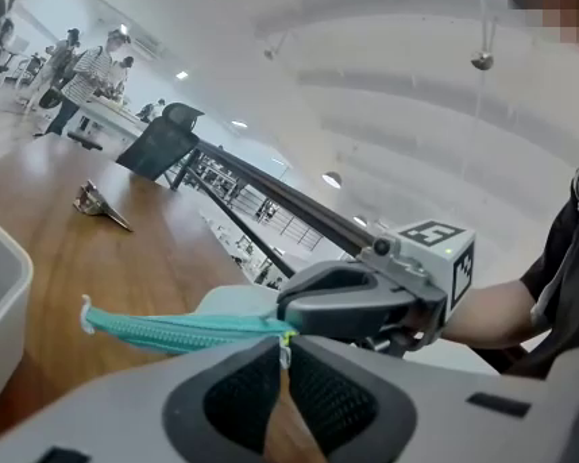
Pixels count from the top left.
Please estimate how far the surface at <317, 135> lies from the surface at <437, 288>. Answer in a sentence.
The 3D distance between the surface at <317, 135> and the surface at <437, 288> comes to 231.9 inches.
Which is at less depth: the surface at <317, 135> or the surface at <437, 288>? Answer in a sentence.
In this photo, of the surface at <317, 135> and the surface at <437, 288>, the one closer to the camera is the surface at <437, 288>.
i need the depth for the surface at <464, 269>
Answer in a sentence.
Judging by eye, the surface at <464, 269> is 6.3 inches from the camera.
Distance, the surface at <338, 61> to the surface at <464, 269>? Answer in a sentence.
The real-world distance between the surface at <338, 61> and the surface at <464, 269> is approximately 169.3 inches.
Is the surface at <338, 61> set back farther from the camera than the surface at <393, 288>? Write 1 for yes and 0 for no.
1
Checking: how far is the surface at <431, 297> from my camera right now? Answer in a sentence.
The surface at <431, 297> has a depth from the camera of 5.6 inches.
